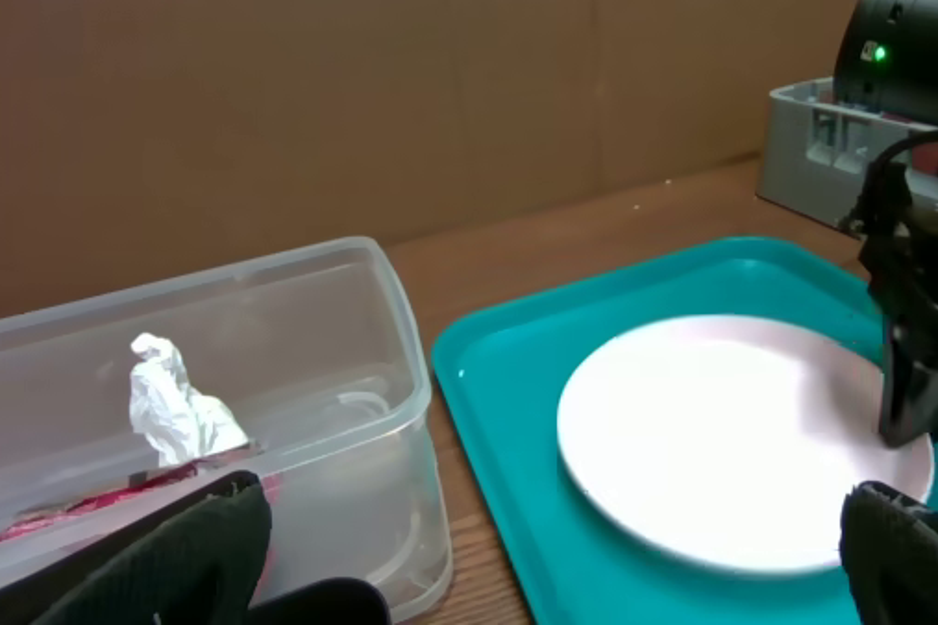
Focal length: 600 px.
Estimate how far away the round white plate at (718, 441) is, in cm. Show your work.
Real size ≈ 18.4 cm
Opposite edges: (560, 435), (931, 454)
Apparent size = √((931 − 560)² + (454 − 435)²) = 371 px
Distance from the camera = focal length × real size ÷ apparent size = 600 × 18.4 ÷ 371 = 29.8 cm
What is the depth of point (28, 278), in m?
0.516
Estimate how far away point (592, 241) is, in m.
0.570
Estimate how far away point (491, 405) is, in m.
0.371
